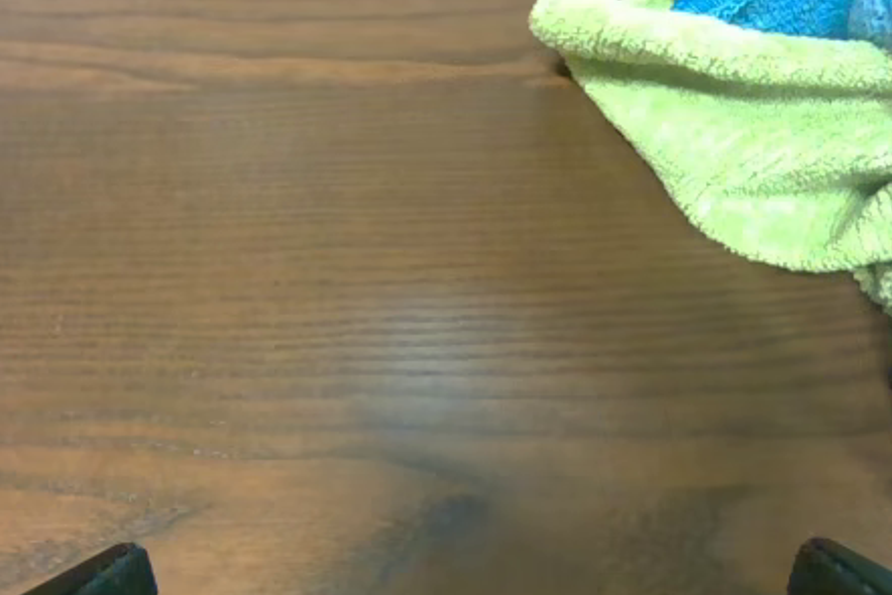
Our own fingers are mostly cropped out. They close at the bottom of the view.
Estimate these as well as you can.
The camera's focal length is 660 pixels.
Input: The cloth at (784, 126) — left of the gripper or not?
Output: Nope
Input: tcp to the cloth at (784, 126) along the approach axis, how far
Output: 6.0 in
